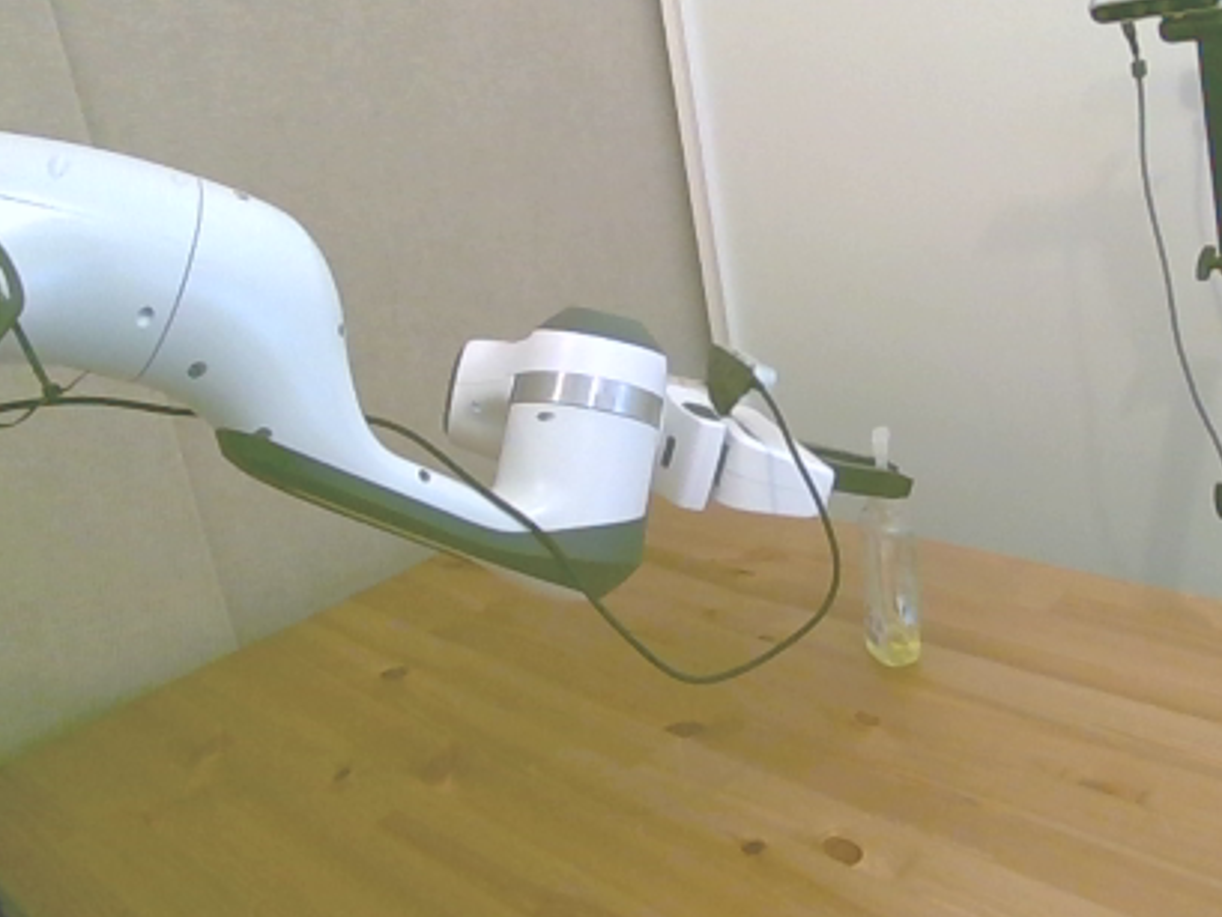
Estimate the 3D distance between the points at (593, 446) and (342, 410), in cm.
16.7
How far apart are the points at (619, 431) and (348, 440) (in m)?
0.18
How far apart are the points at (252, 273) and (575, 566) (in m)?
0.25
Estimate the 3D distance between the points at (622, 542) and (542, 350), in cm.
12.8
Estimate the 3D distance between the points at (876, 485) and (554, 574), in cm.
29.7
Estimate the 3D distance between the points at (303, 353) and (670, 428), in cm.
30.3
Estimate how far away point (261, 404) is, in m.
0.57
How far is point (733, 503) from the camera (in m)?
0.80
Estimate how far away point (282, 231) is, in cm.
54.7
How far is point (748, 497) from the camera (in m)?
0.79
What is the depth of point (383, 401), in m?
0.60
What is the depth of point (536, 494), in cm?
70.0
